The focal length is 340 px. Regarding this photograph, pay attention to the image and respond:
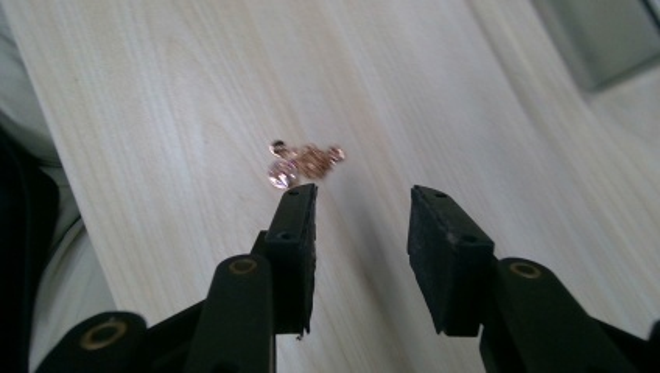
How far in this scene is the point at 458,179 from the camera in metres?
0.140

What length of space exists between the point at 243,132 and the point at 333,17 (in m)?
0.065

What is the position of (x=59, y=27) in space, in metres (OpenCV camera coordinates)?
(-0.126, -0.075, 0.157)

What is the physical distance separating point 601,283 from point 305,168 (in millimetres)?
127

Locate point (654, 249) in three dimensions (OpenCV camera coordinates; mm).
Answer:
(128, 25, 133)

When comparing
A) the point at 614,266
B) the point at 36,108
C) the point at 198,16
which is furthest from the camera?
the point at 36,108

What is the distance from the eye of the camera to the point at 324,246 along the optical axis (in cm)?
14.3

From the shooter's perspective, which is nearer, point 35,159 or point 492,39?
point 492,39

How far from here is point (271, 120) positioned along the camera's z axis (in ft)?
0.484

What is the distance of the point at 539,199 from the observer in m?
0.137

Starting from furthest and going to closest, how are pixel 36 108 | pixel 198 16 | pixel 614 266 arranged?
pixel 36 108
pixel 198 16
pixel 614 266

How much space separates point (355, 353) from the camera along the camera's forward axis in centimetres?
14.0

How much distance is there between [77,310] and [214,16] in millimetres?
215

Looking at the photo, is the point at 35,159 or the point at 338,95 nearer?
the point at 338,95

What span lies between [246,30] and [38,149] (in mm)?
235

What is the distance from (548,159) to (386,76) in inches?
2.96

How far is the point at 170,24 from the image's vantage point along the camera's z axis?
154mm

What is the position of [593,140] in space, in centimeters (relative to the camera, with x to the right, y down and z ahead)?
(10.8, -1.9, 13.8)

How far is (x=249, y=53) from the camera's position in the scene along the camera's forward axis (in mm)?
151

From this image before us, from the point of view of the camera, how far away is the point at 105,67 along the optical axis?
0.154 m

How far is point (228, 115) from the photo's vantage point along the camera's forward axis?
5.87 inches

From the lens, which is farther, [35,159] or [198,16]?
[35,159]
